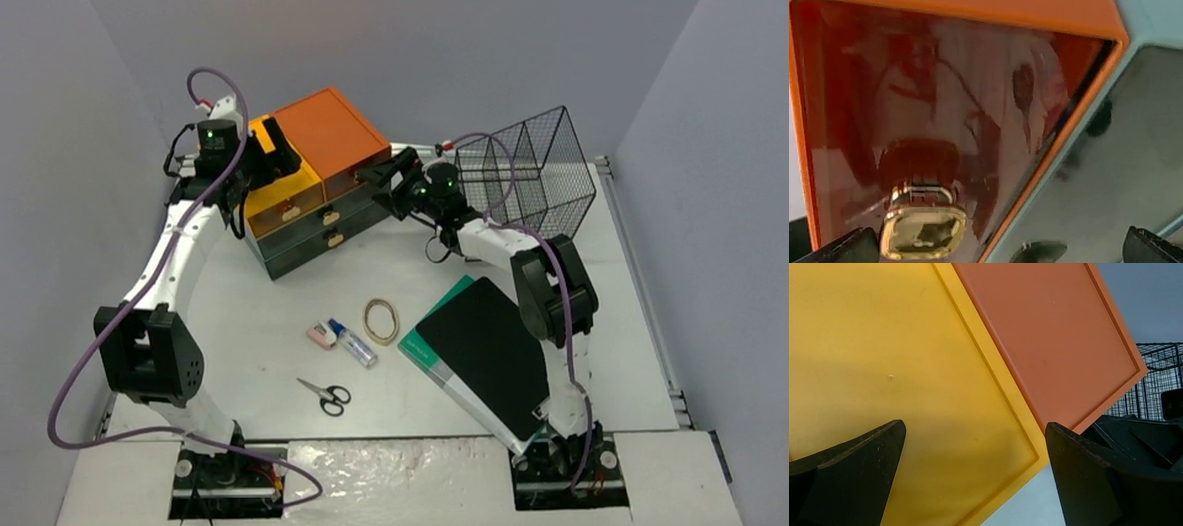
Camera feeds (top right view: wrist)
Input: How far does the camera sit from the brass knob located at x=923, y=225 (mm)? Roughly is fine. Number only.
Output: 146
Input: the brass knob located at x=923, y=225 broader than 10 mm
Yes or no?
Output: Yes.
